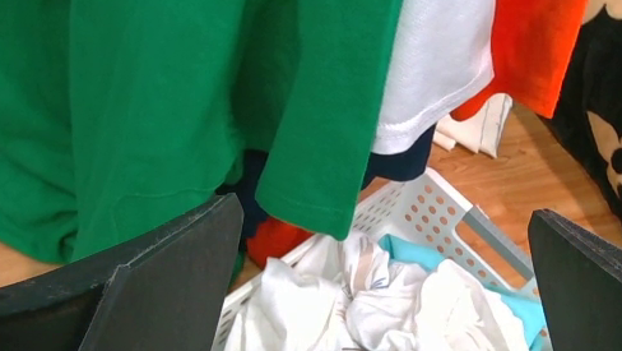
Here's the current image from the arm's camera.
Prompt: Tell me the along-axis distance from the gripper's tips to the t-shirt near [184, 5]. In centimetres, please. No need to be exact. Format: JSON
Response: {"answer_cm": 11}

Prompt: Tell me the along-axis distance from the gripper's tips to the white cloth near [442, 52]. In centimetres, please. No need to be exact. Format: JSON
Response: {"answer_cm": 11}

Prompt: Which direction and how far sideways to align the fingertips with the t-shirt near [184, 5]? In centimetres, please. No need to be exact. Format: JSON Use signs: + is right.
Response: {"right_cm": -9}

